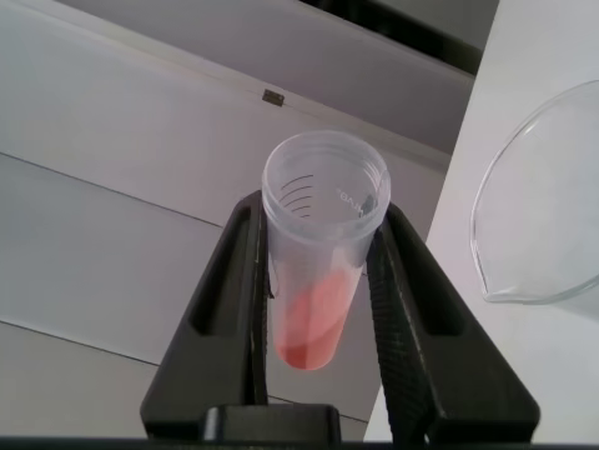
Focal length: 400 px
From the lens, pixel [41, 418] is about thirty-eight inches away.
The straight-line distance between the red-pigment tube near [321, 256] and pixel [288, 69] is thirty-nine inches.
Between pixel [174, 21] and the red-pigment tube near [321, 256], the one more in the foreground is the red-pigment tube near [321, 256].
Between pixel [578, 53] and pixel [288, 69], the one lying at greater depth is pixel [288, 69].
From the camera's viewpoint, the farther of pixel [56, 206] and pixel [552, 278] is pixel [56, 206].
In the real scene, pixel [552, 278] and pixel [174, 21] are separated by forty-one inches, point to point.
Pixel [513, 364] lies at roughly ten inches from the camera.
